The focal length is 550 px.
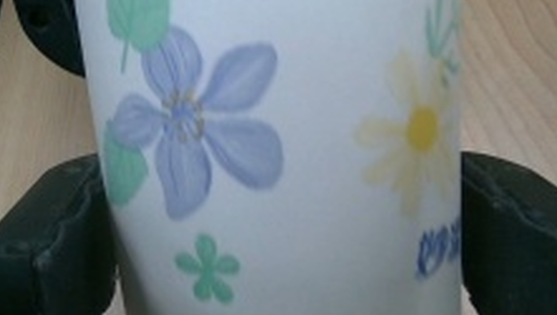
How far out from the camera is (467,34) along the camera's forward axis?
224mm

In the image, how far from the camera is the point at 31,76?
0.26m

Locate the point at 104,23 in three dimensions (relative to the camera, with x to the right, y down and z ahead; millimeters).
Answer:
(-23, -18, 71)

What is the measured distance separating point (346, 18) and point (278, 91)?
11mm

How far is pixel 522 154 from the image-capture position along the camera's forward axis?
0.628 feet

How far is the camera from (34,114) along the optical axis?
0.800ft

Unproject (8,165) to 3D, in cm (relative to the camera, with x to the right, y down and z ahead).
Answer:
(-11.7, 0.3, 23.0)

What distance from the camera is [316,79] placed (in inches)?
2.36

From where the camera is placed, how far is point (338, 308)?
6.8cm

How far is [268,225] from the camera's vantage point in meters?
0.06

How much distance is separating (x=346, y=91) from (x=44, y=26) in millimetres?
74

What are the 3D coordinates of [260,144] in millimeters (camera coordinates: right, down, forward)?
(-2, -1, 61)

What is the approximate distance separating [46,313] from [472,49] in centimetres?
19.7

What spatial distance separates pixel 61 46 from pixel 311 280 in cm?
7.4

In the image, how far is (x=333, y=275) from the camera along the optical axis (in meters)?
0.07

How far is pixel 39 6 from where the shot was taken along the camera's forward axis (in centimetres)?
10.5
